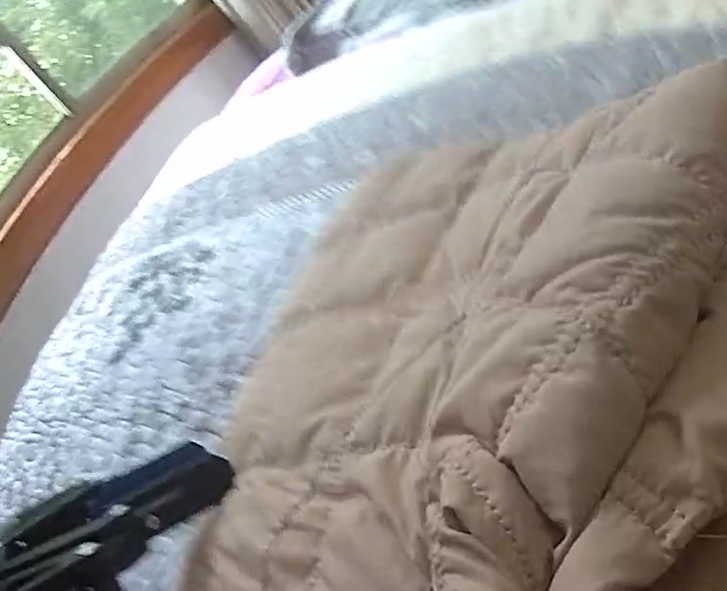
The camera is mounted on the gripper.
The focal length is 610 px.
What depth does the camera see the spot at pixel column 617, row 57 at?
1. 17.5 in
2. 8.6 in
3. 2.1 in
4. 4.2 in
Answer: 1
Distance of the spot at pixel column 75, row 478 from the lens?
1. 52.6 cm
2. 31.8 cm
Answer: 1
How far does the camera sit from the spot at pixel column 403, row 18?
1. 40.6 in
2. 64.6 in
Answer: 1
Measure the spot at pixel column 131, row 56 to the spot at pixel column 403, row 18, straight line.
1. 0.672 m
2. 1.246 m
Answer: 2
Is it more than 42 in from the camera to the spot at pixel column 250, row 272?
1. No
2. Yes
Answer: 1
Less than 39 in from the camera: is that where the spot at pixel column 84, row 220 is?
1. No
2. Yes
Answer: 1
